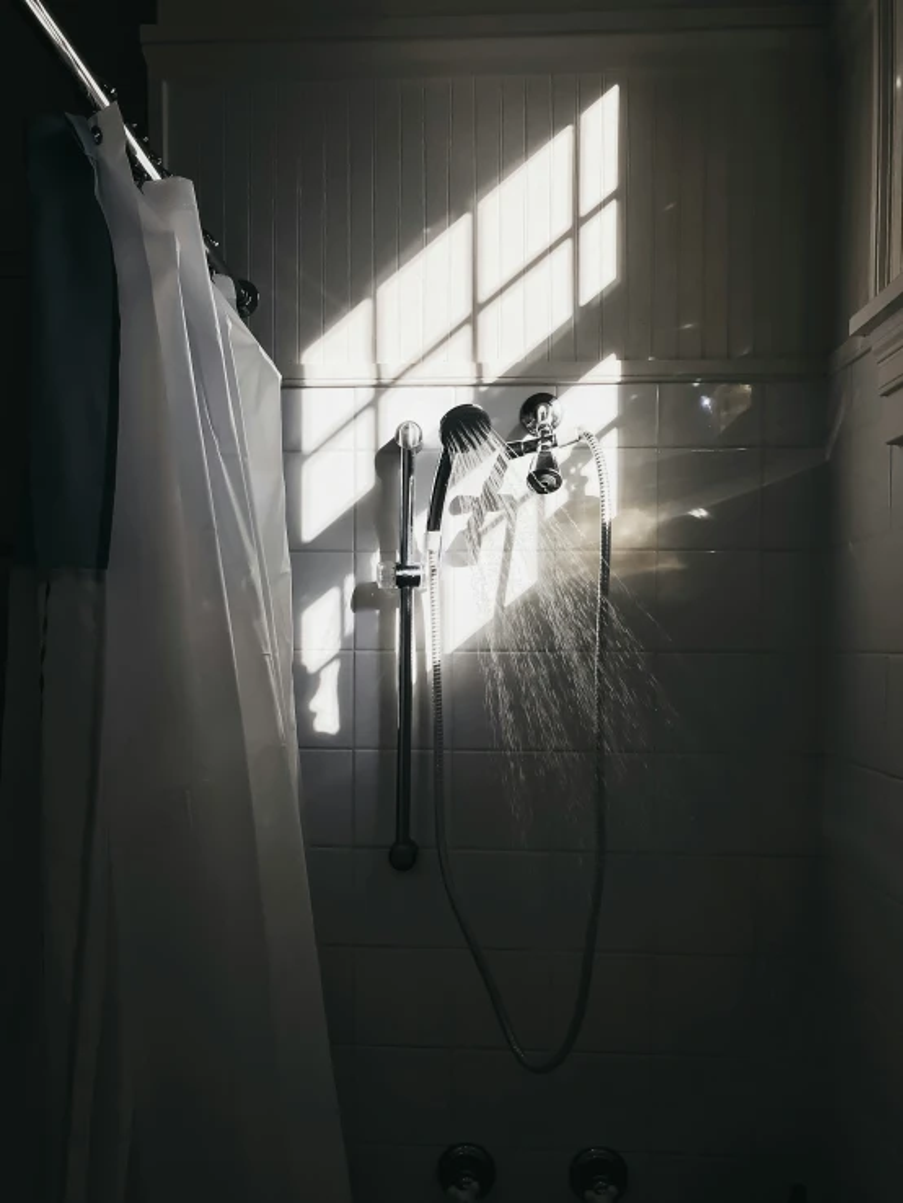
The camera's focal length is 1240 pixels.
The camera's distance to the shower hose at pixel (x=599, y=797) comes out to 187 centimetres.
